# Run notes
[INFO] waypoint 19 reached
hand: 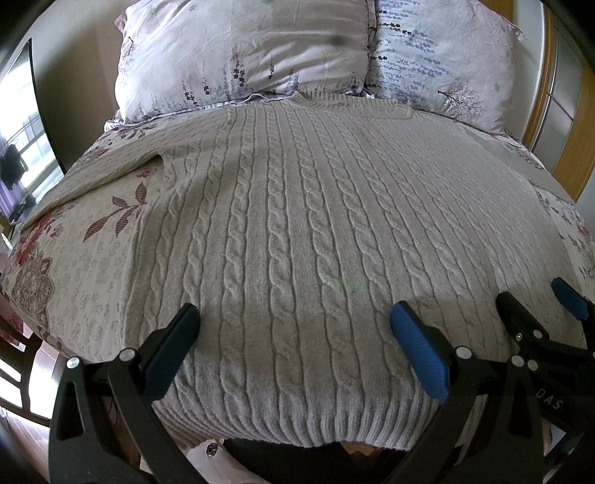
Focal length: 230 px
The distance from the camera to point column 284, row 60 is 30.0 centimeters.
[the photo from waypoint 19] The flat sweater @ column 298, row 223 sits 14.7 centimeters from the camera.
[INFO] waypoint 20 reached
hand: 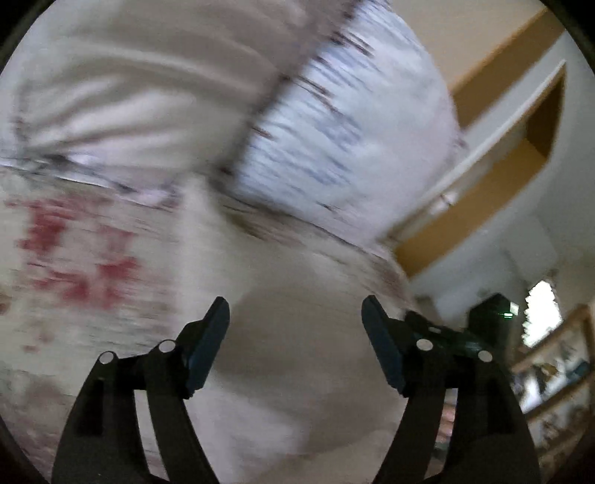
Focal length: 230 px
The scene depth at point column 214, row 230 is 23.9 centimeters.
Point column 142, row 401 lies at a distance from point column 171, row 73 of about 24.8 centimeters.
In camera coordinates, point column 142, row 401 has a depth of 9.9 centimeters.
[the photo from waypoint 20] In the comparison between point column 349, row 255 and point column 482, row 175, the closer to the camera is point column 349, row 255.
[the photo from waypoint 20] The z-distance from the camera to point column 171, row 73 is 12.8 centimeters.
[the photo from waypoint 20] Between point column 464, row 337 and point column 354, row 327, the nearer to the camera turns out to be point column 464, row 337.
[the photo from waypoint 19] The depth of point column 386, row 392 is 8.3 centimeters.
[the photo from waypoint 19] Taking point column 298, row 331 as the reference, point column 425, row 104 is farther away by 26.3 centimeters.
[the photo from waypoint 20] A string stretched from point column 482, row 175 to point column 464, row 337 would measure 173.3 centimeters.
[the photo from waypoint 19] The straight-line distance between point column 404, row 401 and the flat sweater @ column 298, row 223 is 12.0 centimeters.
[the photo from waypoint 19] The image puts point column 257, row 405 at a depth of 8.3 centimeters.
